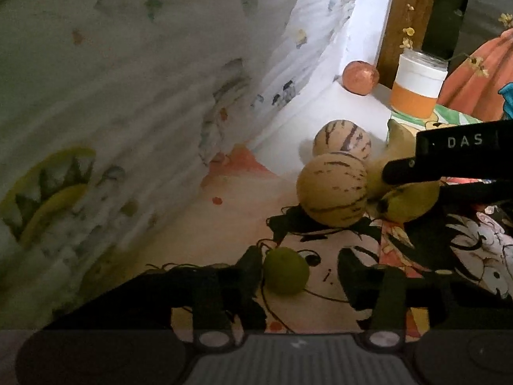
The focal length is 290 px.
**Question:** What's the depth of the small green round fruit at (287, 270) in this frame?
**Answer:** 15.1 centimetres

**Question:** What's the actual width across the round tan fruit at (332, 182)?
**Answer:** 4.6 centimetres

